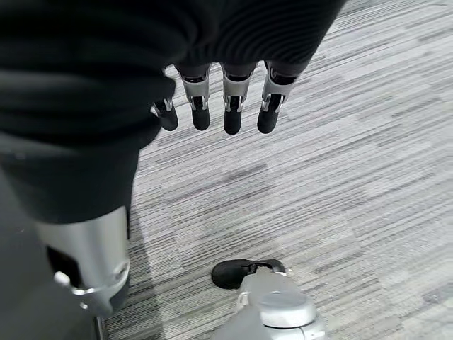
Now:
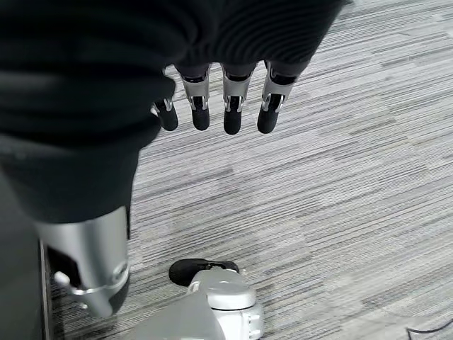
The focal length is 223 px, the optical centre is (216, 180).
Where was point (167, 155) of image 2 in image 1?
[196, 154]
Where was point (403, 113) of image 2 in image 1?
[448, 90]
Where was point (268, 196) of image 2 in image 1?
[308, 190]
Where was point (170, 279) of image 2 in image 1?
[214, 283]
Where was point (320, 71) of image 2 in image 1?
[352, 52]
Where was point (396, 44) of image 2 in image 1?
[430, 17]
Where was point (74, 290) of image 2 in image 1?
on the gripper
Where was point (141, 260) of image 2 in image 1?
[180, 264]
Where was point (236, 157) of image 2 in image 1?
[269, 151]
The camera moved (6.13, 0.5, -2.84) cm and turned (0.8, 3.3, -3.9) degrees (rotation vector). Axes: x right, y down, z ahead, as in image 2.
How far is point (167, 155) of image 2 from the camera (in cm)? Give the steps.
Same point in image 1: (196, 154)
Lens distortion: small
With the camera's turn undone = (196, 154) rotated by (-0.8, -3.3, 3.9) degrees = (185, 155)
Shift in x = 185 - 167 = 18 px
Pixels from centre = 185 - 216 = -31 px
Depth = (focal length * move right - pixels from centre * move ahead) / shift = (223 * 6.13 - (-31) * (-2.84)) / 18 = (1366.99 - 88.04) / 18 = 1278.95 / 18 = 71.1 cm
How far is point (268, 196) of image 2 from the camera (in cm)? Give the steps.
Same point in image 1: (308, 190)
Lens distortion: small
With the camera's turn undone = (308, 190) rotated by (-0.8, -3.3, 3.9) degrees = (292, 199)
Shift in x = 292 - 268 = 24 px
Pixels from centre = 292 - 216 = 76 px
Depth = (focal length * move right - pixels from centre * move ahead) / shift = (223 * 6.13 - 76 * (-2.84)) / 24 = (1366.99 - (-215.84)) / 24 = 1582.83 / 24 = 66.0 cm
